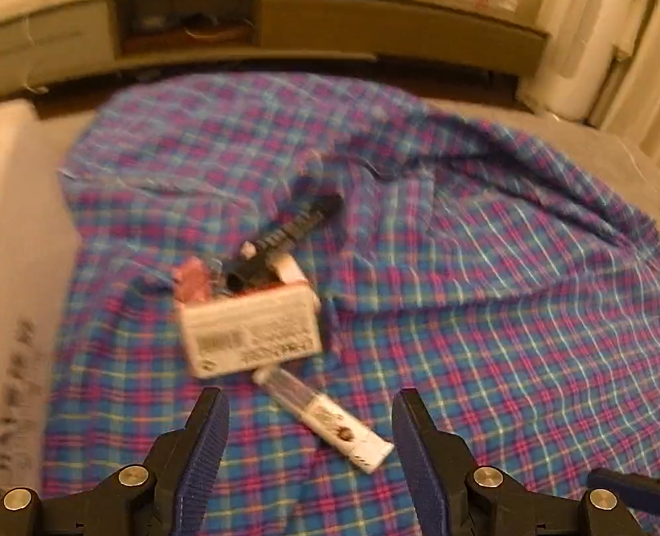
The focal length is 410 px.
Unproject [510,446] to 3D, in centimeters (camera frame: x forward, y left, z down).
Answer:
(20.1, -10.5, 10.0)

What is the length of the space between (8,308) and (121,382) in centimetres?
7.8

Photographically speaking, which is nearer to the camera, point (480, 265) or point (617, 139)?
point (480, 265)

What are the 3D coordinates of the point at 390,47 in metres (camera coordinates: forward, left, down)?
(1.308, -0.224, -0.793)

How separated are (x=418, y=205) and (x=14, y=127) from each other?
27.2 cm

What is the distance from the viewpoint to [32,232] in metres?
0.179

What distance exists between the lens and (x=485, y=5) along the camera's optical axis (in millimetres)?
1375

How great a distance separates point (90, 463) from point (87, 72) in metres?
1.441

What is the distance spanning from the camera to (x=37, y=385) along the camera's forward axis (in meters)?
0.170

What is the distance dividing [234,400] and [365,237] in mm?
131

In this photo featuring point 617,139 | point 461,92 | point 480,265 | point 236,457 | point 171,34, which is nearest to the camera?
point 236,457

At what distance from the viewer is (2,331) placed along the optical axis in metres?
0.141

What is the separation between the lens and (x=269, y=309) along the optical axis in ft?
0.665

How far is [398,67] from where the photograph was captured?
153.4 centimetres

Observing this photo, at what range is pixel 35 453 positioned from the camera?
6.02 inches

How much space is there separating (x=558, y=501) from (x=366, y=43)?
1480mm

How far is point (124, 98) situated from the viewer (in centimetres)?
37.2

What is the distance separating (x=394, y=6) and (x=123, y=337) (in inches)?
54.42

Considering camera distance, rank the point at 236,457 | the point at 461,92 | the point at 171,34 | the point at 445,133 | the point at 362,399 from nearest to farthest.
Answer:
the point at 236,457 < the point at 362,399 < the point at 445,133 < the point at 171,34 < the point at 461,92

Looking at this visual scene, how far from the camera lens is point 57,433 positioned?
0.170m

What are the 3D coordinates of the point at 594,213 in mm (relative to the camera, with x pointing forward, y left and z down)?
(339, -262, -58)

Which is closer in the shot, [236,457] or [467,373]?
[236,457]

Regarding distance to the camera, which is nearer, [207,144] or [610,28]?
[207,144]
